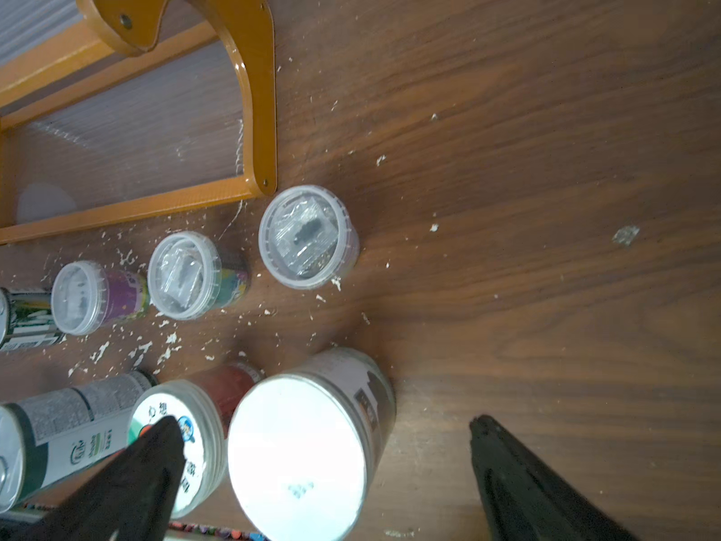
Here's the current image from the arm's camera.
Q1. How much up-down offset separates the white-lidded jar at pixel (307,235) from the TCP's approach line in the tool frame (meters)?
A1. up: 0.008 meters

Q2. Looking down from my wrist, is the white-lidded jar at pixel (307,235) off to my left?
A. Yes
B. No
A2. A. Yes

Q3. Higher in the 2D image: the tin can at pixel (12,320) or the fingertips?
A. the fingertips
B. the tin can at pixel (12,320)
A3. B. the tin can at pixel (12,320)

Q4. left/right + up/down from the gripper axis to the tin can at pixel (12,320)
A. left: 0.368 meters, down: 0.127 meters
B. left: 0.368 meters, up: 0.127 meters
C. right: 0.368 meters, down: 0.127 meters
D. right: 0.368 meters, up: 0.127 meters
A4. A. left: 0.368 meters, down: 0.127 meters

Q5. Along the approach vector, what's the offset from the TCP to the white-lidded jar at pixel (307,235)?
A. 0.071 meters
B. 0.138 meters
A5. B. 0.138 meters

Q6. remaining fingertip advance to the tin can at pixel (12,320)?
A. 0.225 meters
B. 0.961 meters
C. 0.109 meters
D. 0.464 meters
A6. A. 0.225 meters

